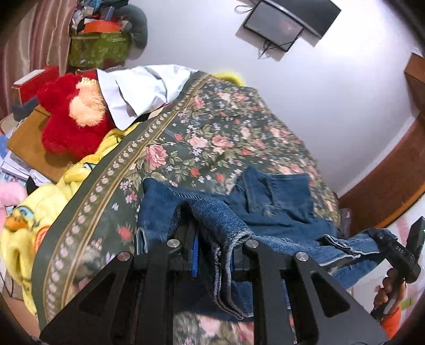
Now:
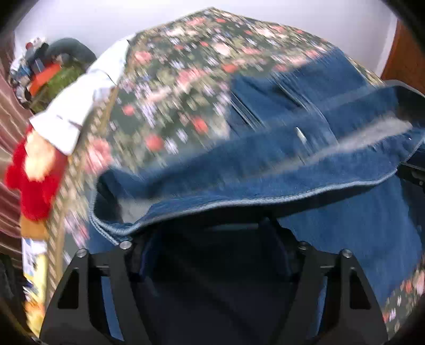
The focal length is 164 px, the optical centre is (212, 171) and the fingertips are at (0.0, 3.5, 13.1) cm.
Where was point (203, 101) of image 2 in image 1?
[227, 166]
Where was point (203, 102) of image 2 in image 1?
[227, 167]
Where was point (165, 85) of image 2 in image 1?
[205, 137]
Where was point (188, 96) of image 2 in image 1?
[219, 158]
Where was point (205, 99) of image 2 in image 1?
[228, 165]
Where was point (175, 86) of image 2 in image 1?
[210, 142]
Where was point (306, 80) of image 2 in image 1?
[281, 182]
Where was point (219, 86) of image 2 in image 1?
[237, 162]
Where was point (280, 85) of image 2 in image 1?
[267, 179]
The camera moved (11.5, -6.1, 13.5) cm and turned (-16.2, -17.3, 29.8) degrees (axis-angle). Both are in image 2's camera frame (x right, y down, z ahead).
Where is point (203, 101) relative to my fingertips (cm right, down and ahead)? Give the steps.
In image 1: (227, 166)
Lens distortion: small
Corrected for the turn = (227, 166) rotated by (16.2, 17.3, -29.8) degrees = (262, 96)
Parallax in x = 262 - 203 = 59 px
Pixels from centre = 262 - 212 = 50 px
Depth = (focal length * move right - pixels from centre * move ahead) / parallax = (164 * 11.5 - 50 * 13.5) / 59 = (1886 - 675) / 59 = 1211 / 59 = 20.5 cm
Right of the camera ~ -1.2 cm
Down from the camera ~ -9.4 cm
From the fingertips = (right, down, depth) - fingertips = (-1.2, -9.4, 20.5) - (0.0, 3.5, 13.1) = (-1.2, -12.9, 7.4) cm
Between the fingers? no
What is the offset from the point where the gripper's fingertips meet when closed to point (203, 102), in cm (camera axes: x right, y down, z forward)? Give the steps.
In image 1: (227, 167)
Lens distortion: small
Corrected for the turn = (227, 167) rotated by (16.2, 17.3, -29.8) degrees = (263, 97)
Parallax in x = 263 - 203 = 60 px
Pixels from centre = 263 - 212 = 51 px
Depth = (focal length * move right - pixels from centre * move ahead) / parallax = (164 * 11.5 - 51 * 13.5) / 60 = (1886 - 688.5) / 60 = 1197.5 / 60 = 20.0 cm
Right of the camera ~ -1.2 cm
Down from the camera ~ -9.0 cm
From the fingertips = (right, down, depth) - fingertips = (-1.2, -9.0, 20.0) - (0.0, 3.5, 13.1) = (-1.2, -12.5, 6.9) cm
Between the fingers? no
